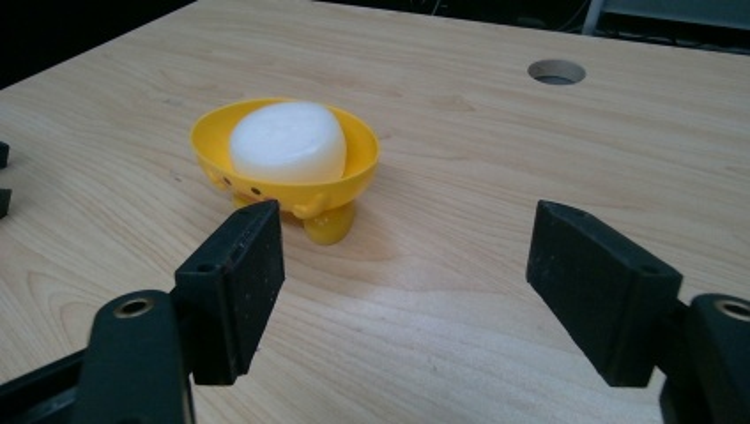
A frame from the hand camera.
Tell me if the smooth white egg-shaped ball seen at <287, 145> would slide into a 100 mm opening without touching the sides. Return a boolean. True
